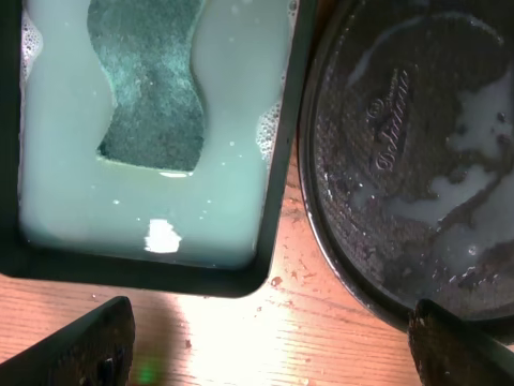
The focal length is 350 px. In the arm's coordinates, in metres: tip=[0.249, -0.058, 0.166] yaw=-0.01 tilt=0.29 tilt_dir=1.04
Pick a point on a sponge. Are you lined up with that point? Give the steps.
Sponge: at (139, 28)
Where the gripper would land: (237, 193)
Offset right in the picture ~ -0.060 m
Offset up in the picture ~ 0.107 m
Picture right, in the arm's axes = (cos(yaw), sin(yaw)) = (cos(-0.01), sin(-0.01)) = (1.000, -0.010)
Picture up, in the arm's axes = (-sin(yaw), cos(yaw)) = (0.010, 1.000)
Move = offset right * picture right + offset up * picture up = -0.060 * (1.000, -0.010) + 0.107 * (0.010, 1.000) = (-0.059, 0.108) m
New position = tip + move = (0.249, -0.058) + (-0.059, 0.108) = (0.190, 0.050) m
Length of the move = sqrt((-0.059)**2 + 0.108**2) = 0.123 m
Lined up (within 0.02 m)? 0.123 >= 0.02, so no
